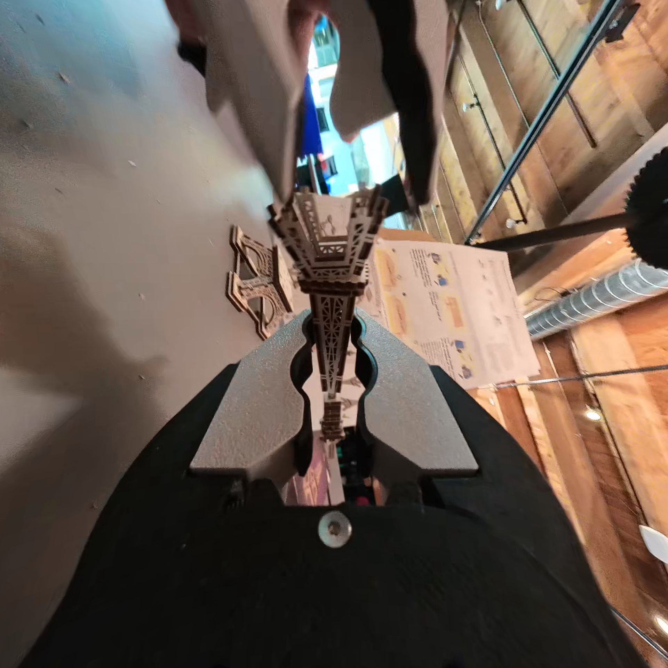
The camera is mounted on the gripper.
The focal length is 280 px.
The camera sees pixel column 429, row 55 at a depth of 0.097 meters.
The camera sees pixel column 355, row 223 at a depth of 0.091 meters.
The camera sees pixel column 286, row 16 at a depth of 0.068 meters.
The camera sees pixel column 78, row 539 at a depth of 0.084 meters.
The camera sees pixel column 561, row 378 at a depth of 3.095 meters.
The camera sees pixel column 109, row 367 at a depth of 0.105 meters.
